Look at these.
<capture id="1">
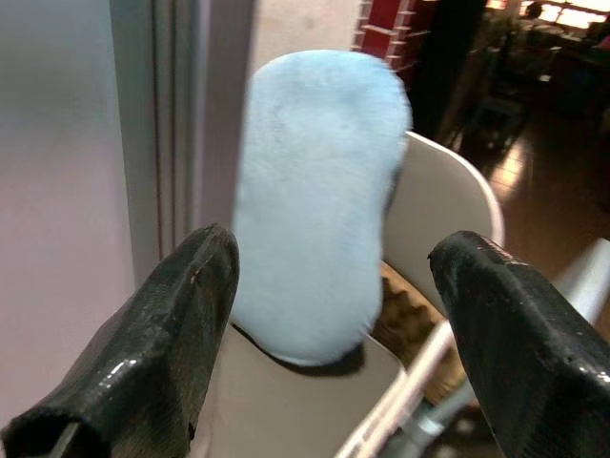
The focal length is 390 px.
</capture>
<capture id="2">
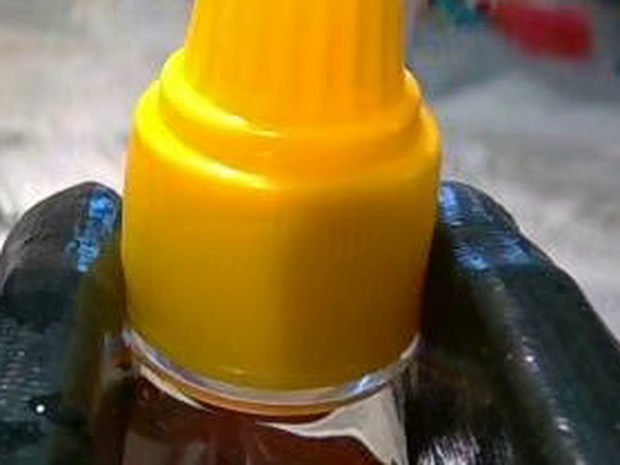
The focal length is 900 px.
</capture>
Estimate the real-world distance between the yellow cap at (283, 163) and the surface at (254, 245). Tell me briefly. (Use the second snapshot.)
I get 7 mm.

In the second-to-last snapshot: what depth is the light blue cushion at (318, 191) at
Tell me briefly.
About 486 mm from the camera.

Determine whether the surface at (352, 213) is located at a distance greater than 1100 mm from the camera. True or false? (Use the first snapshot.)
False.

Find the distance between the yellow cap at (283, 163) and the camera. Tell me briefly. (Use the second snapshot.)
That's 66 mm.

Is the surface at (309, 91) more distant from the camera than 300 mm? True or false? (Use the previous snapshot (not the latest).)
True.

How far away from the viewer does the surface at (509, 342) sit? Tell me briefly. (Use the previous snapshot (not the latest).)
Roughly 68 mm.

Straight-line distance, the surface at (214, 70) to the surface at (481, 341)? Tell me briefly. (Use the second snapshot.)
That's roughly 30 mm.

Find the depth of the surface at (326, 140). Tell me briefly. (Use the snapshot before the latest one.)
Looks like 481 mm.

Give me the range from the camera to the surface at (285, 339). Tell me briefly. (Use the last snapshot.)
Depth: 74 mm.

